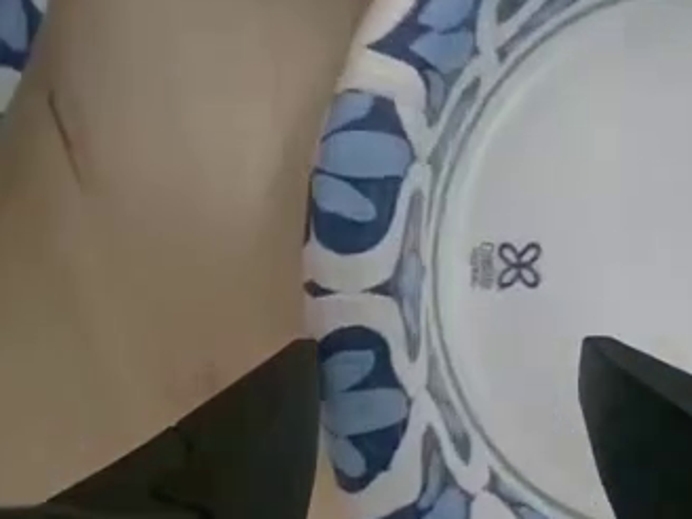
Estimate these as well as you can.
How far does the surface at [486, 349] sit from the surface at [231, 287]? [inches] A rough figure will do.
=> The surface at [486, 349] lies at a distance from the surface at [231, 287] of about 2 inches.
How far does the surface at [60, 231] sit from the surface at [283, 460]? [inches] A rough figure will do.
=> The surface at [60, 231] lies at a distance from the surface at [283, 460] of about 3 inches.
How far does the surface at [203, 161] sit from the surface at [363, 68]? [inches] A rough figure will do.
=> The surface at [203, 161] lies at a distance from the surface at [363, 68] of about 2 inches.
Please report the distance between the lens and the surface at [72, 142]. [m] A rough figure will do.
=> From the viewpoint of this photo, the surface at [72, 142] is 0.13 meters away.
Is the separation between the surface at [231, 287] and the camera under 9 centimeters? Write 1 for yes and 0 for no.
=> 0
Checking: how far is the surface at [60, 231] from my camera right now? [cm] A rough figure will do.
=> From the viewpoint of this photo, the surface at [60, 231] is 13 centimeters away.
